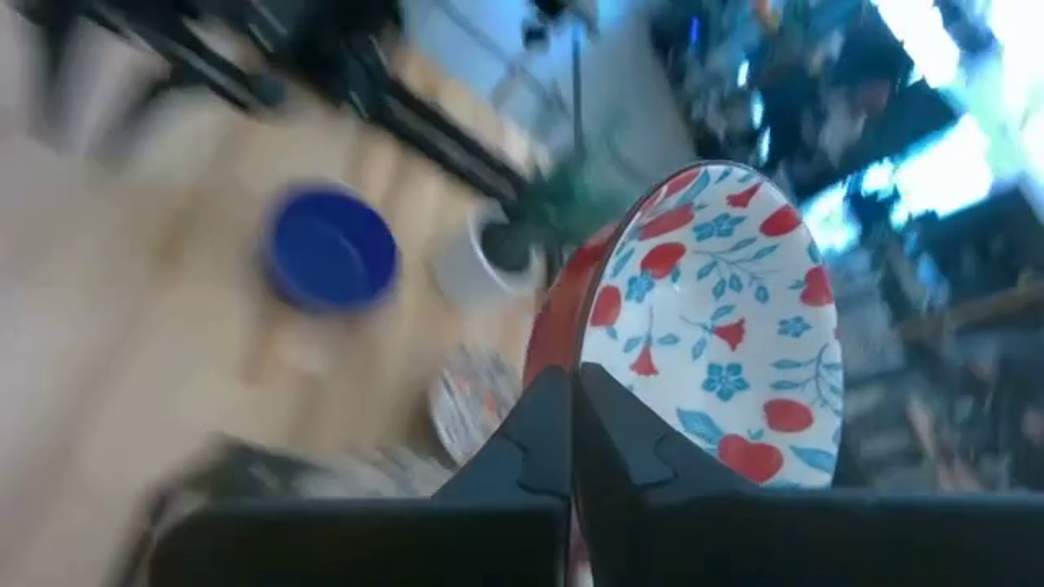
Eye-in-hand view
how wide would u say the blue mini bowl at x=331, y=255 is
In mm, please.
109 mm
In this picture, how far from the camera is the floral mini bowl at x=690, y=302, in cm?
18.9 cm
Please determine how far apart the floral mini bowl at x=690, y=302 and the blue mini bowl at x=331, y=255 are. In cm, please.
38.9 cm
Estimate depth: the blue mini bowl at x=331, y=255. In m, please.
0.497 m
